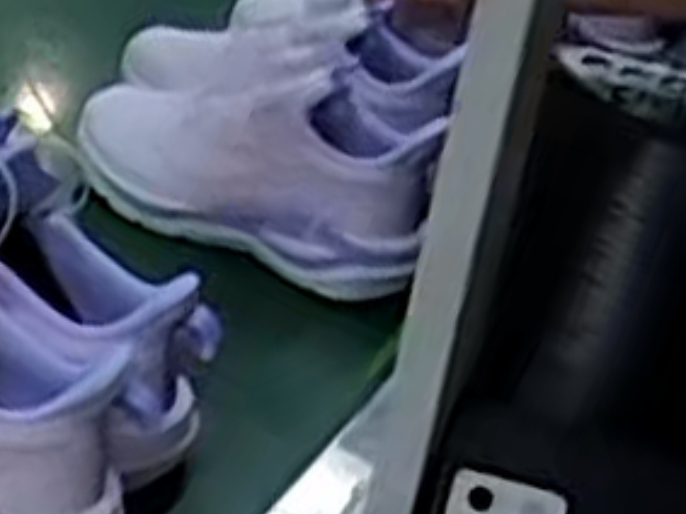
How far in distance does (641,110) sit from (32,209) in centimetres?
26.9

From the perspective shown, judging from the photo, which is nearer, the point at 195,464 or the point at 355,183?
the point at 195,464

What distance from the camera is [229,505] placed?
77.9 centimetres

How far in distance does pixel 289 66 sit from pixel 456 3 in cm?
16.7

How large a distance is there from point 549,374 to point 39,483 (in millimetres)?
215

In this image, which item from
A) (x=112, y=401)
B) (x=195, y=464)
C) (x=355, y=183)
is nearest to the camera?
(x=112, y=401)

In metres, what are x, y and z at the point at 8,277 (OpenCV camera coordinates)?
(-0.140, 0.009, 0.718)

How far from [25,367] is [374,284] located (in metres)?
0.265

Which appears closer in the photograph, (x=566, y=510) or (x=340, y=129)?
(x=566, y=510)

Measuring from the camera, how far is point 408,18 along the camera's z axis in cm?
110.7

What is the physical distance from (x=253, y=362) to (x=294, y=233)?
0.083 meters

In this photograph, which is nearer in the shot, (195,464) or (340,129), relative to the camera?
(195,464)

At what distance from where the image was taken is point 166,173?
94.9 cm

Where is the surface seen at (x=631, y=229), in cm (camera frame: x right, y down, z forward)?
(11.5, -1.1, 68.8)

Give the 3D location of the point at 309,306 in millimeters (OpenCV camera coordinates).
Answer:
(-18, 27, 928)

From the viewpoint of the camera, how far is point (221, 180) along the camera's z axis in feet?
3.070

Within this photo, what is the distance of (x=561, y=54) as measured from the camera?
2.317 ft

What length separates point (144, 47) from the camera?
111.2 centimetres

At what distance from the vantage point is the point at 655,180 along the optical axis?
26.88 inches

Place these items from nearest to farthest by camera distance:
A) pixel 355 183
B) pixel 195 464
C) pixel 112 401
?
pixel 112 401 < pixel 195 464 < pixel 355 183

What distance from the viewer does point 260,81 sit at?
3.165ft

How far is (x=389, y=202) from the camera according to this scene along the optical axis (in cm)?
90.4

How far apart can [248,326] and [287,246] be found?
53mm
